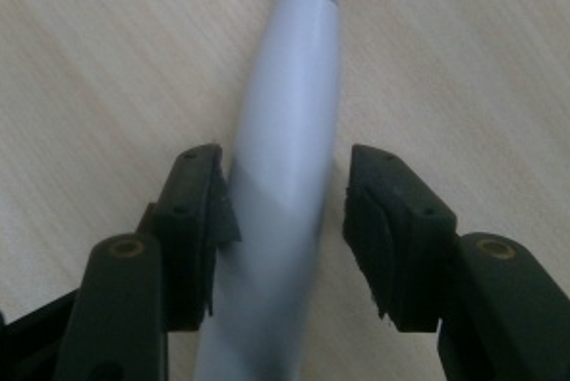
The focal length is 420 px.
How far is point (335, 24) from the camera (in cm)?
11.2
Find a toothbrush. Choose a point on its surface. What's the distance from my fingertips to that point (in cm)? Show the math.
Where the fingertips would meet: at (277, 173), depth ≈ 11.2 cm
Toothbrush: at (250, 351), depth ≈ 8.8 cm
Ahead = object depth - fingertip depth = 8.8 - 11.2 = -2.4 cm
Right of the fingertips ≈ -0.8 cm
Down from the fingertips ≈ 3.6 cm
Straight-line distance = √(ahead² + right² + down²) = √((-2.4)² + (-0.8)² + 3.6²) = 4.4 cm
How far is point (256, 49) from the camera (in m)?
0.12
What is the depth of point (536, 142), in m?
0.12
